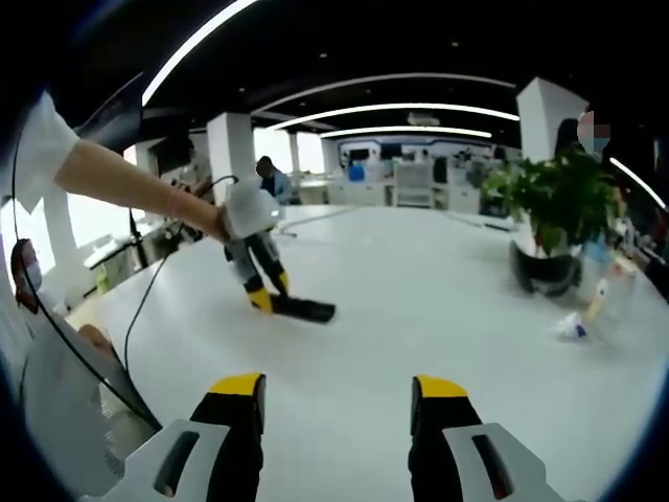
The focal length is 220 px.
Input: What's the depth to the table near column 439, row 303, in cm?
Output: About 33.4 centimetres.
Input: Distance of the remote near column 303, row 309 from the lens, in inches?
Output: About 13.0 inches.
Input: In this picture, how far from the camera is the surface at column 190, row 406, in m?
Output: About 0.179 metres.
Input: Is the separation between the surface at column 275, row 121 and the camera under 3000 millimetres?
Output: No.
